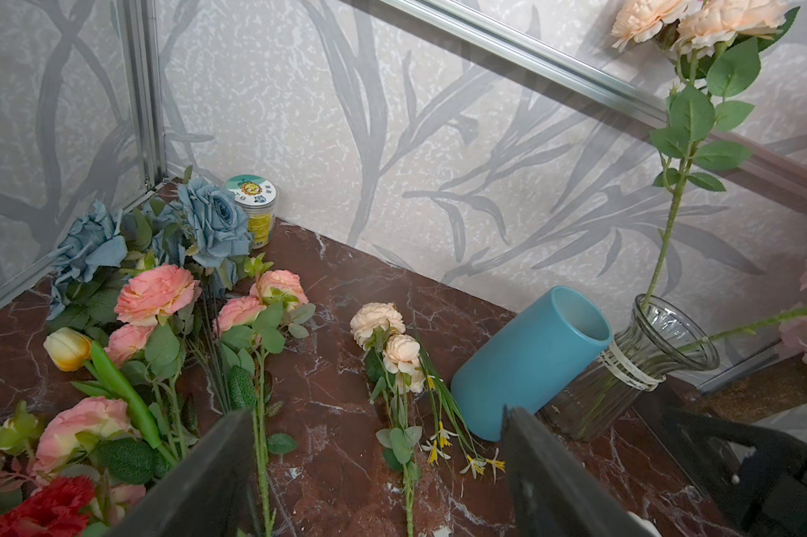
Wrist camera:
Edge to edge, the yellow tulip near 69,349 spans 4 centimetres.
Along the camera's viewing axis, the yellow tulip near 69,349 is 33 centimetres out.
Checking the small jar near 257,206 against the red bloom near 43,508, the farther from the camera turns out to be the small jar.
